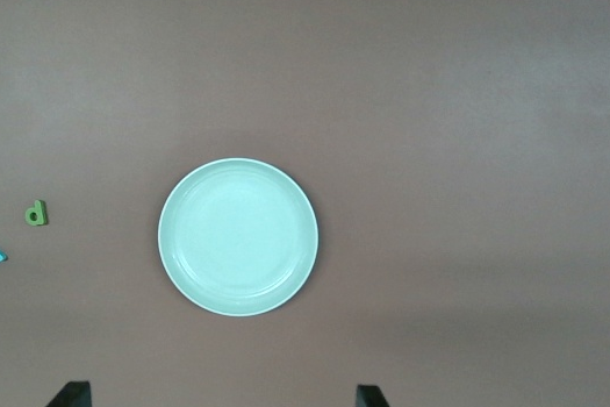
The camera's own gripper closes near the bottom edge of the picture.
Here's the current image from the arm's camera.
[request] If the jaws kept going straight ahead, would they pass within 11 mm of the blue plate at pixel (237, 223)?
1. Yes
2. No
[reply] 2
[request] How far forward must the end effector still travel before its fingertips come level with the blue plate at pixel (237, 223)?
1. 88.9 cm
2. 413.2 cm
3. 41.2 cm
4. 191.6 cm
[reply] 3
